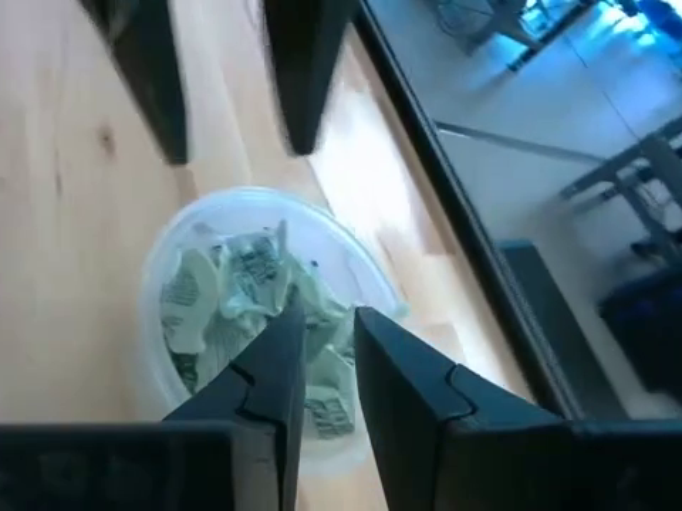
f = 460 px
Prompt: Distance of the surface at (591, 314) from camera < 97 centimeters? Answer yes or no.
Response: No.

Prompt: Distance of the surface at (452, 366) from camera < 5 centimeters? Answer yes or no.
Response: No.

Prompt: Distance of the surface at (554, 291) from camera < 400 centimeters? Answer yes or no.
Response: Yes.

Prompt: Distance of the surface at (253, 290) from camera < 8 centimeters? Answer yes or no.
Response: No.

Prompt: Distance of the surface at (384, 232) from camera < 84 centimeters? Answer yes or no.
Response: Yes.

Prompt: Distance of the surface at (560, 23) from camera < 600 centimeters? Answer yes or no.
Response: Yes.

